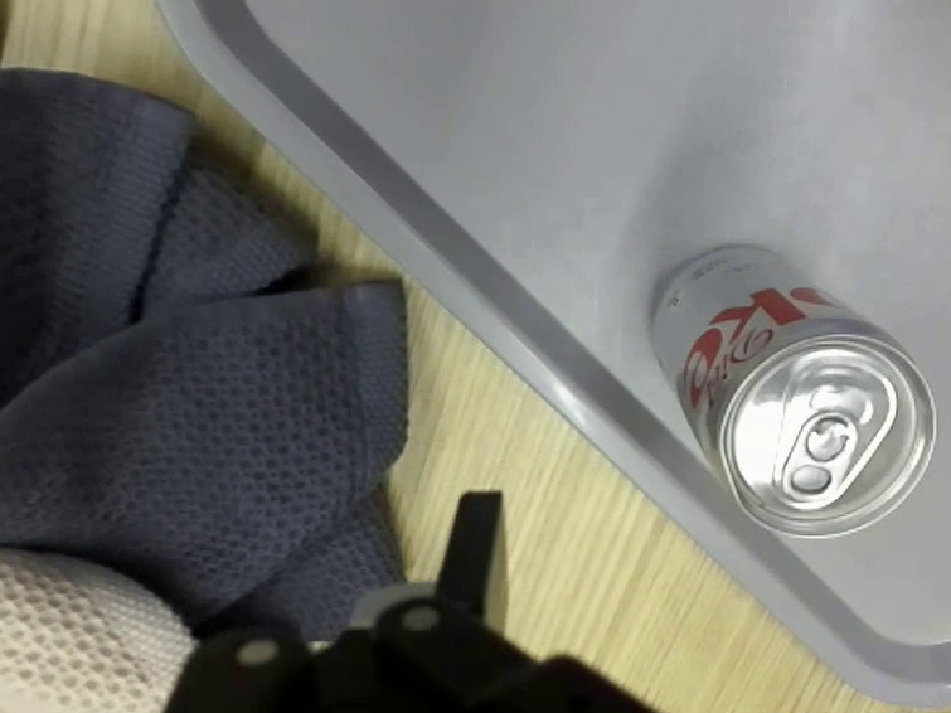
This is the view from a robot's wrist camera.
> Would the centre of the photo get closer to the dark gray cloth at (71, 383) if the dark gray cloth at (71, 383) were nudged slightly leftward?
No
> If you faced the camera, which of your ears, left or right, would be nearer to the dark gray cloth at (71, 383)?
Right
